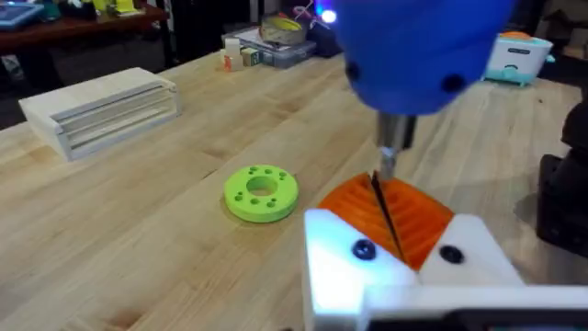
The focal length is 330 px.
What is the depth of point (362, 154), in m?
0.500
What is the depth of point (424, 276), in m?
0.110
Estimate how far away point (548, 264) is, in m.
0.355
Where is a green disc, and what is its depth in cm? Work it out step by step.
Location: (260, 187)
Endpoints: (224, 193), (298, 193)
Size in pixels = 298 - 224 = 74 px
Actual size ≈ 8.6 cm
Depth = focal length · actual size / size in pixels = 330 · 8.6 / 74 = 38.4 cm
